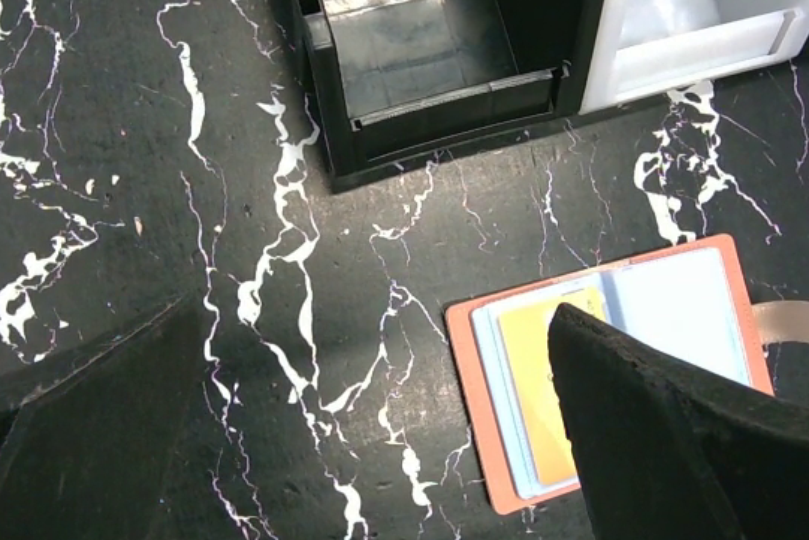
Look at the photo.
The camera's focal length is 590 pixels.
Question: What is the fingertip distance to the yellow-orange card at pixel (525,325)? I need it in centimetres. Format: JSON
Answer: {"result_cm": 15.4}

